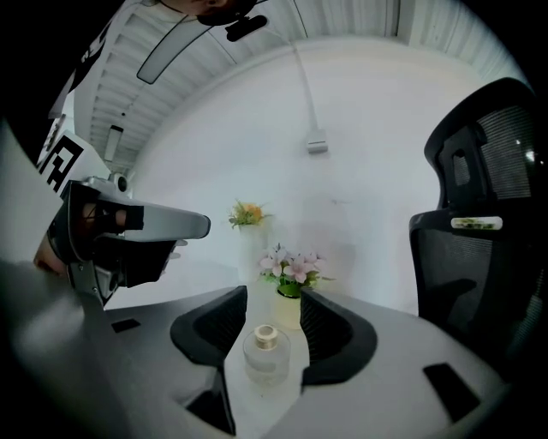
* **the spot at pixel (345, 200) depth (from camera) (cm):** 46.9
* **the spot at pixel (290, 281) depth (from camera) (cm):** 27.2
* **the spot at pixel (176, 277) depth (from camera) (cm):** 81.2
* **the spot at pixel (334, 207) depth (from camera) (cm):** 48.5
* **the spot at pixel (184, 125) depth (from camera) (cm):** 99.1
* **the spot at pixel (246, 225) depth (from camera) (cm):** 49.7
